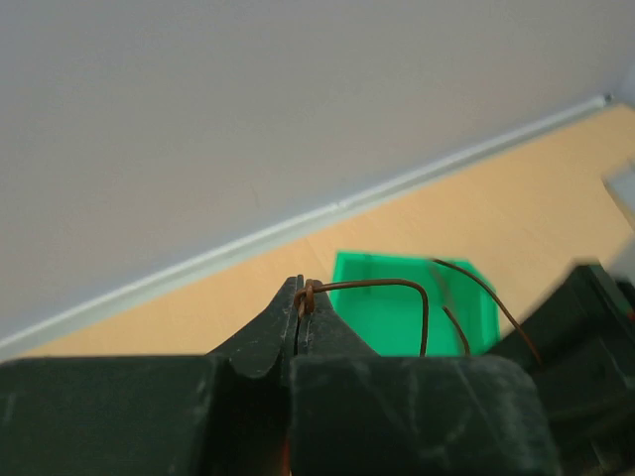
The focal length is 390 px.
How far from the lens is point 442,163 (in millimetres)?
609

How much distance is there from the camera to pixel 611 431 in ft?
0.549

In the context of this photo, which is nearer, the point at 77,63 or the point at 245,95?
the point at 77,63

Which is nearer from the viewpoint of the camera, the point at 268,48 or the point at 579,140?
the point at 268,48

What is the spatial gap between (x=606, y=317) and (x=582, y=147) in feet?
1.878

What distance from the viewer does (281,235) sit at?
0.563 meters

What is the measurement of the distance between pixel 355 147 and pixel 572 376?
0.415m

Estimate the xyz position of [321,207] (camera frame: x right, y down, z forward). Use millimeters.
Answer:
(2, -53, 580)

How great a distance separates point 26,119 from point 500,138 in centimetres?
62.9

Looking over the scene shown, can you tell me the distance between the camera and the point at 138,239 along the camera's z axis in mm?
481

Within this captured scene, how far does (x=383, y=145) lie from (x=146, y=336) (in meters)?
0.400

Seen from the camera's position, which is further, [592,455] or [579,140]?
[579,140]

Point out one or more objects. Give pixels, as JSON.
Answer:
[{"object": "brown wire", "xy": [383, 283]}]

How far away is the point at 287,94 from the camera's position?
0.423 meters

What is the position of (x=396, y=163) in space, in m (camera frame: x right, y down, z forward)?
(0.114, -0.120, 0.580)

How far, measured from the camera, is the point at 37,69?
0.310 m

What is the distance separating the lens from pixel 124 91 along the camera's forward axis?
0.350m

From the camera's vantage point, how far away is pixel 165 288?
52.5 centimetres
